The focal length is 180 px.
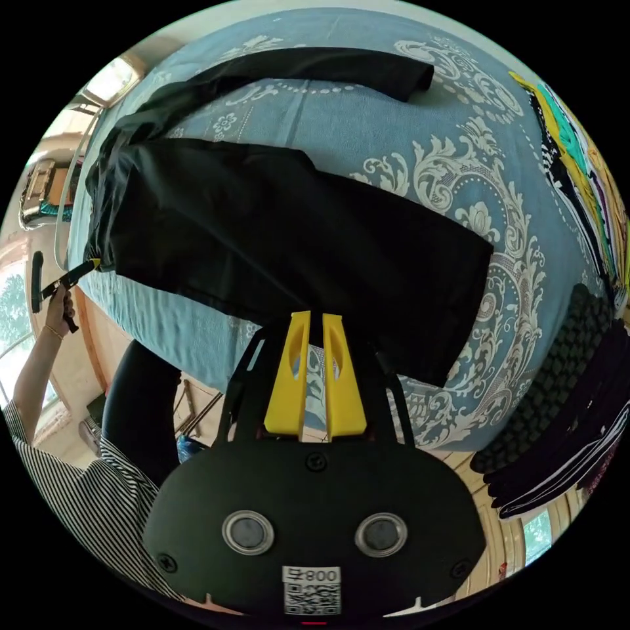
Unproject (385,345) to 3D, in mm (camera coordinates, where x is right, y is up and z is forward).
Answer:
(85, -31, 220)

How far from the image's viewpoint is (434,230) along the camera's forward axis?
0.17 m

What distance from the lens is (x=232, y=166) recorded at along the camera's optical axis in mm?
180

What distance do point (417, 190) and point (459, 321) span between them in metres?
0.17

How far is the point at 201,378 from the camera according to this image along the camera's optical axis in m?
0.30

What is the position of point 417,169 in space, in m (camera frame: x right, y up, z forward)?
(0.120, 0.180, 0.156)

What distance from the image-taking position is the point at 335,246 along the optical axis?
20.0cm

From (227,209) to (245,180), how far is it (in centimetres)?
4.5

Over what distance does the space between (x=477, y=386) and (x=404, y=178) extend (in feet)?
1.04

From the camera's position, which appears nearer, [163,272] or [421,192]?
[421,192]

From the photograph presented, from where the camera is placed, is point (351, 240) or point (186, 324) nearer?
point (351, 240)

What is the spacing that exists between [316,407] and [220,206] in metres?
0.33

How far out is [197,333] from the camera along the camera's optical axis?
10.74 inches

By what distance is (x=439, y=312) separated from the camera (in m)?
0.20

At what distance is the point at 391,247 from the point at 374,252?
21 mm

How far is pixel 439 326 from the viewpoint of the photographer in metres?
0.20

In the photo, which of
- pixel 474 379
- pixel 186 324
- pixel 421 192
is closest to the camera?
pixel 421 192

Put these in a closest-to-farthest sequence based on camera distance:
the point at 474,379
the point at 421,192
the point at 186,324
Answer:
the point at 421,192
the point at 474,379
the point at 186,324

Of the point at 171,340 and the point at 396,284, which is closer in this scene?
the point at 396,284

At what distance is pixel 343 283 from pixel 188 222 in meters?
0.25

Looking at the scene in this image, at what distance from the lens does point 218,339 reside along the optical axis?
10.51 inches

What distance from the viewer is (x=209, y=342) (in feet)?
0.89

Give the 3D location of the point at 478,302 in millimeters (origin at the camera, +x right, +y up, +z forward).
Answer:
(211, 23, 185)
